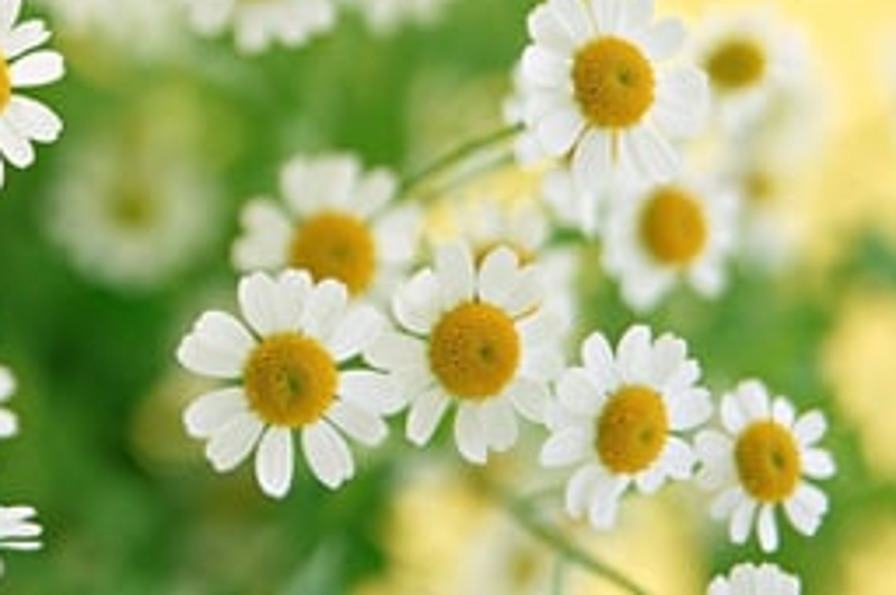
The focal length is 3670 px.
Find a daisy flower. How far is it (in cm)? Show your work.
Pixel: (288, 379)
Endpoints: (285, 271), (288, 488)
Size in the image = √((288 - 285)² + (488 - 271)²) = 217 px
Actual size ≈ 1.9 cm
Distance = focal length × actual size / size in the image = 3670 × 1.9 / 217 = 32.1 cm
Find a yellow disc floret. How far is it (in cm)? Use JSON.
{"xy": [288, 379], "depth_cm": 32.6}
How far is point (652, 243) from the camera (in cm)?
37.5
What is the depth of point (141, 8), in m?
0.44
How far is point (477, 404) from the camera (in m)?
0.33
